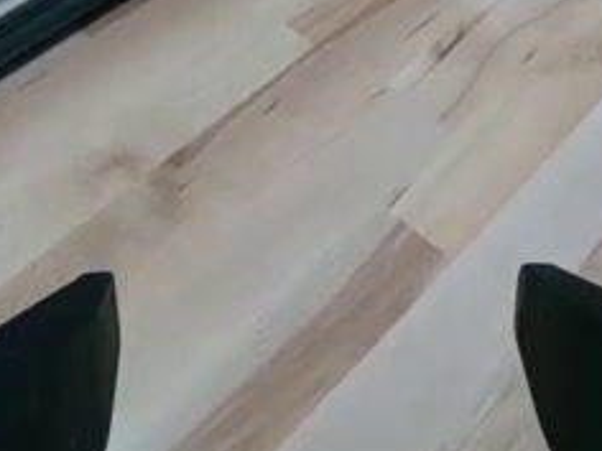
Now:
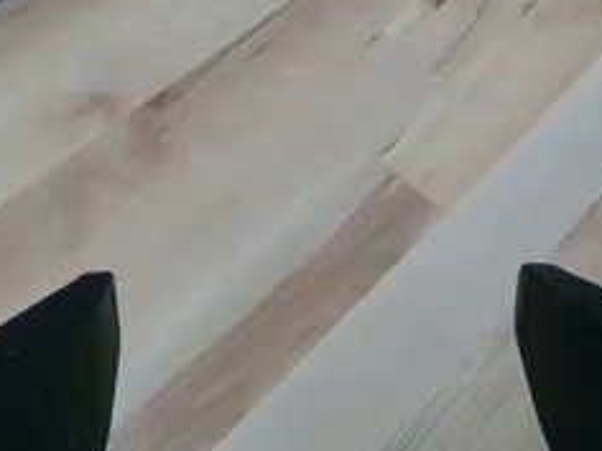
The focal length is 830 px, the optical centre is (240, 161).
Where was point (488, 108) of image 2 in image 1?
[492, 157]
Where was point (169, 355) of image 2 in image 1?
[191, 405]
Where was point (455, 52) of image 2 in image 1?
[459, 103]
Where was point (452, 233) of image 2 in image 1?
[460, 280]
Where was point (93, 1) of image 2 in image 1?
[112, 64]
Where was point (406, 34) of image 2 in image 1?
[412, 87]
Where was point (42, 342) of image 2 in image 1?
on the gripper
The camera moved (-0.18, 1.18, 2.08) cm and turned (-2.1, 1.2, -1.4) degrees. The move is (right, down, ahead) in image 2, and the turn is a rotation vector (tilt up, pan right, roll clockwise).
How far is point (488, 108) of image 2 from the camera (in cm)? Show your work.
In image 1: (492, 157)
Lens distortion: small
With the camera's turn undone = (492, 157) rotated by (2.1, -1.2, 1.4) degrees = (474, 133)
Disparity in y = 133 − 108 = 25 px
Pixels from centre = 133 − 161 = -28 px
Depth = (focal length × move down − pixels from centre × move ahead) ÷ disparity = (830 × 1.18 − (-28) × 2.08) ÷ 25 = (979.4 − (-58.24)) ÷ 25 = 1037.64 ÷ 25 = 41.5 cm
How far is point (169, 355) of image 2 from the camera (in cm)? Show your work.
In image 1: (191, 405)
Lens distortion: small
With the camera's turn undone = (191, 405) rotated by (2.1, -1.2, 1.4) degrees = (169, 371)
Disparity in y = 371 − 355 = 16 px
Pixels from centre = 371 − 161 = 210 px
Depth = (focal length × move down − pixels from centre × move ahead) ÷ disparity = (830 × 1.18 − 210 × 2.08) ÷ 16 = (979.4 − 436.8) ÷ 16 = 542.6 ÷ 16 = 33.9 cm
